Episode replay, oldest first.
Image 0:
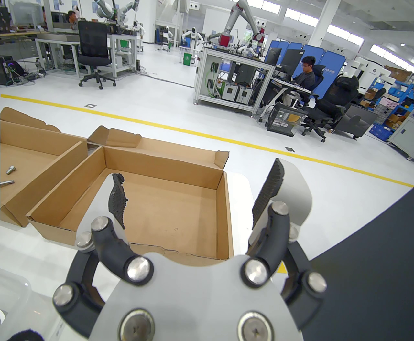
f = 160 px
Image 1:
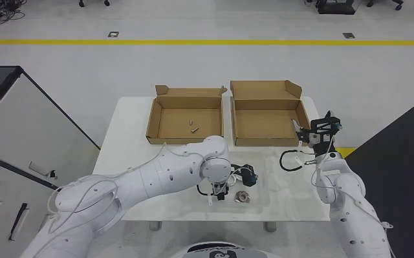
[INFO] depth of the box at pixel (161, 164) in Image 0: 0.4 m.
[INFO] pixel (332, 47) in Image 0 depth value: 5.0 m.
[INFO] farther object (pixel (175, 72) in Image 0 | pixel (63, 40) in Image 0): Pixel (175, 72) in Image 0.
